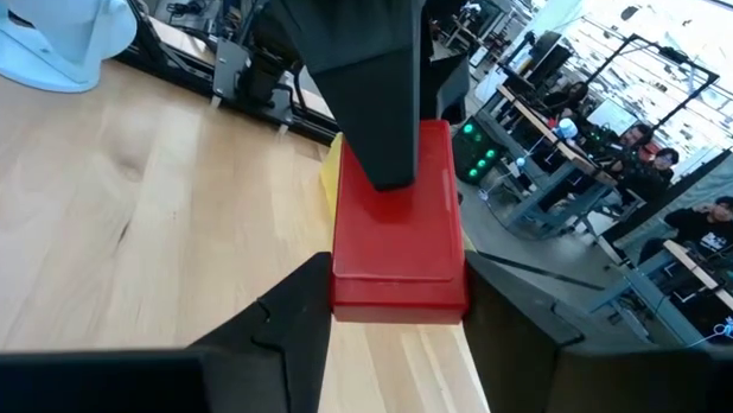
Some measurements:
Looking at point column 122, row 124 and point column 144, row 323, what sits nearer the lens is point column 144, row 323.
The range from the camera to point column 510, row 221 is 137.1in.
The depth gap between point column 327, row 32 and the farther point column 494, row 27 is 174.0in.
